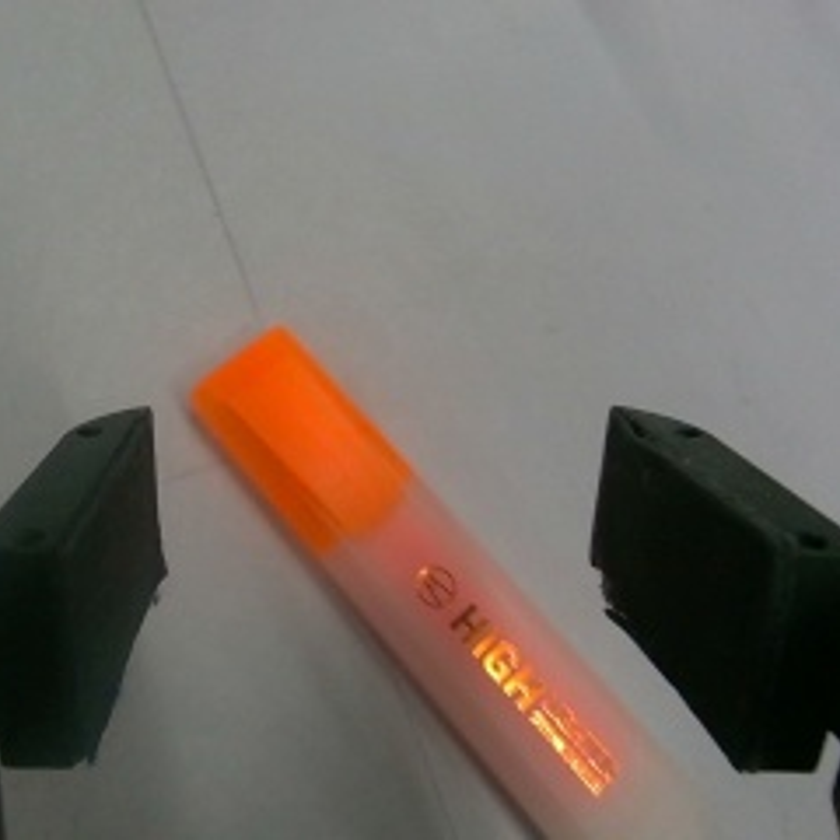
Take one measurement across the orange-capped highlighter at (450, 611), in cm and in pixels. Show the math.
Physical size ~ 2.4 cm
Opposite edges: (399, 656), (500, 569)
Size in the image = sqrt((500 - 399)**2 + (656 - 569)**2) = 133 px
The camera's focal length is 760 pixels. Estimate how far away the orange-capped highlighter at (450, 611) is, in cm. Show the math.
Depth = focal length * physical size / size in the image = 760 * 2.4 / 133 = 13.7 cm
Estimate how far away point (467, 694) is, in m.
0.132
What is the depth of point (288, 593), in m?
0.146
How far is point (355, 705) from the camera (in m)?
0.142
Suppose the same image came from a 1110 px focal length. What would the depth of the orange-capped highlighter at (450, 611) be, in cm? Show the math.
Depth = focal length * physical size / size in the image = 1110 * 2.4 / 133 = 20.0 cm
